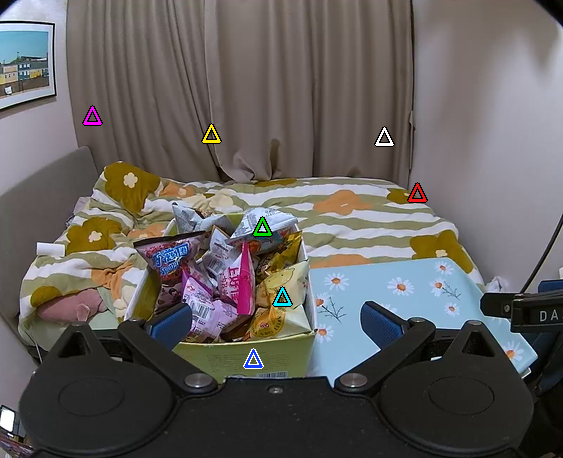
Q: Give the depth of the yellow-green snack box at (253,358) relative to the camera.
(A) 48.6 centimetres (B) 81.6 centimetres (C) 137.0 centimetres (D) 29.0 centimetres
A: D
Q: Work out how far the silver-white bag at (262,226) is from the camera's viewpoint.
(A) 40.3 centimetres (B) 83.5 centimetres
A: A
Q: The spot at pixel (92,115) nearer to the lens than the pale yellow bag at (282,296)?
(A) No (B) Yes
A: A
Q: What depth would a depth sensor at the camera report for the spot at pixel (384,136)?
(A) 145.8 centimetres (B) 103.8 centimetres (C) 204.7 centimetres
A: A
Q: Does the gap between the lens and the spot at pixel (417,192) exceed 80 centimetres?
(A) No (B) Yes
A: B
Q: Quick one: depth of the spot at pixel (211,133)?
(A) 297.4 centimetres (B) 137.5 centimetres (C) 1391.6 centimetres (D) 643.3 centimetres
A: B
